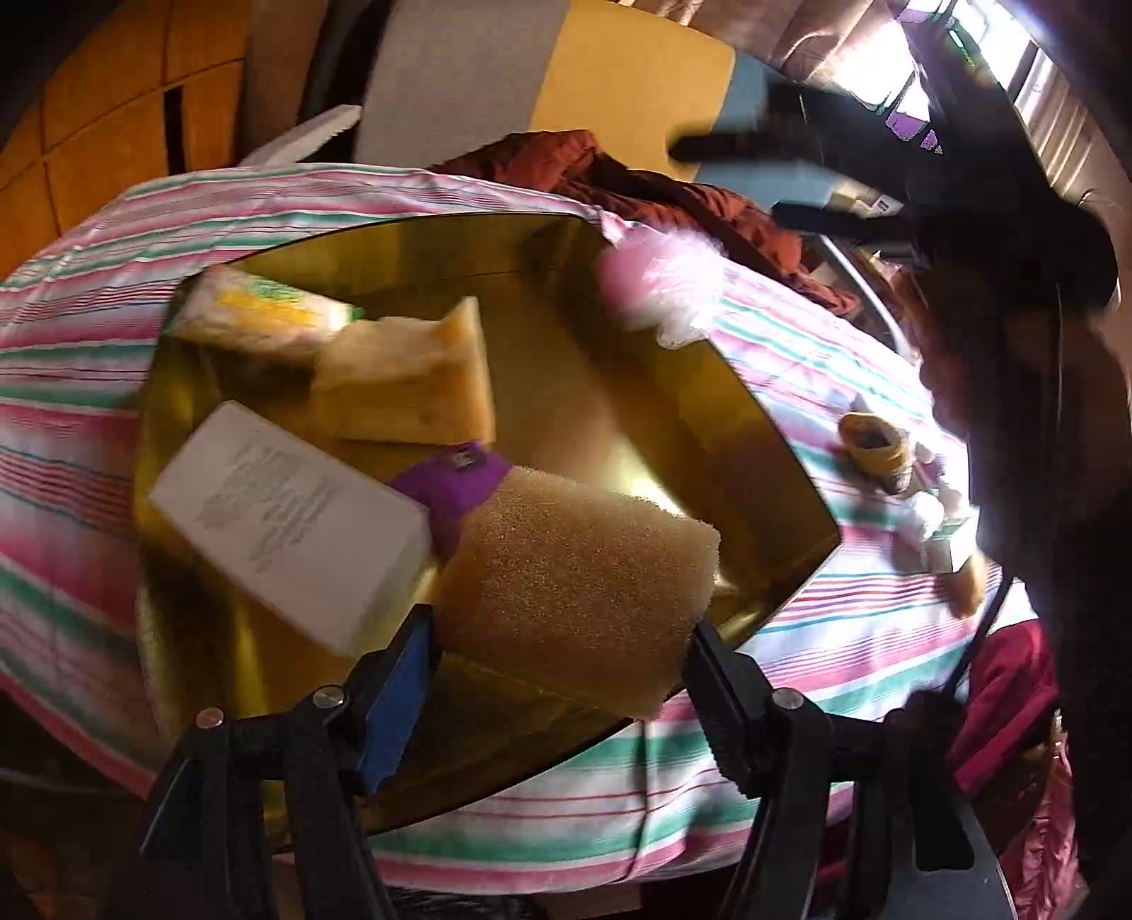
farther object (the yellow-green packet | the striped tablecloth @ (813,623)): striped tablecloth
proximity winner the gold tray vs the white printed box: white printed box
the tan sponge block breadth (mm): 64
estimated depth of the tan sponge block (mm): 107
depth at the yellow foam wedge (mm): 163
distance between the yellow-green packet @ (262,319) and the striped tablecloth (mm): 337
